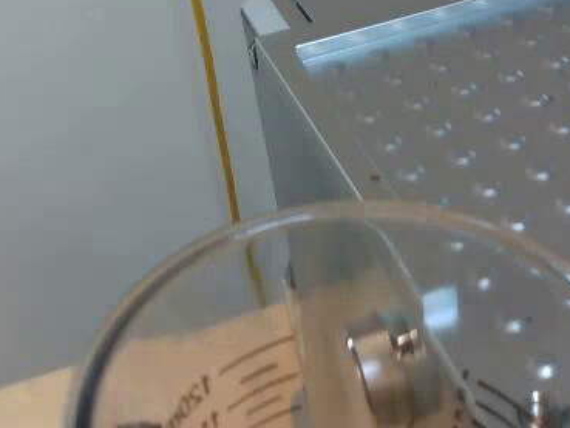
distance from camera to point (138, 181)? Report lengths in centimetres. A rough figure will do. Leave out the unit.
=> 116
Work out how far point (138, 181) is from point (169, 187). Report lengths in centimetres. A rough figure will do. Leave out the unit.
=> 4
Which is the far one, point (169, 187) or point (376, 31)?
=> point (169, 187)
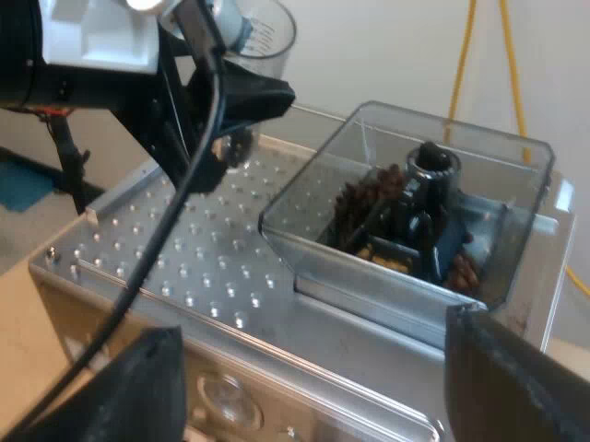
distance from camera to the dark stand seen at (69, 151)? Report lengths in centimetres. A rough figure will do. Leave out the unit.
=> 131
Work out how far point (547, 118) is from the dark stand seen at (69, 151). Report lengths in centimetres. A rough figure will do. Leave out the unit.
=> 103
Which is the far one, point (135, 216) or point (547, 118)?
=> point (547, 118)
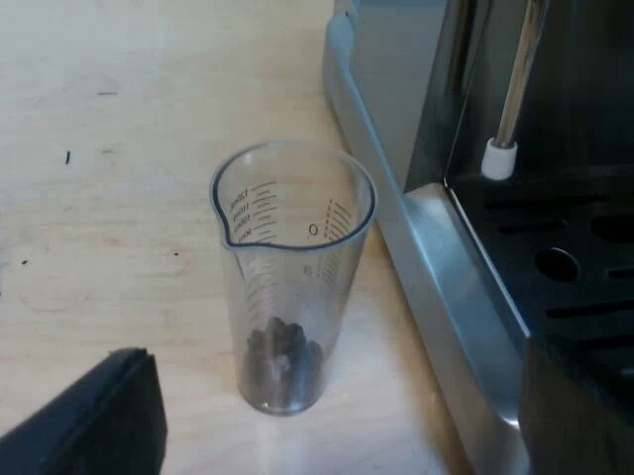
distance from camera to point (211, 40)? Report lengths in centimetres. A rough figure will do. Leave out the unit.
=> 47
Work out how far point (67, 71) is from the table seen at (119, 148). Report lengths in centimetres. A rough figure will do. Leave out the unit.
=> 10
Which is the far one, the table seen at (119, 148) or point (288, 277)?
=> table seen at (119, 148)
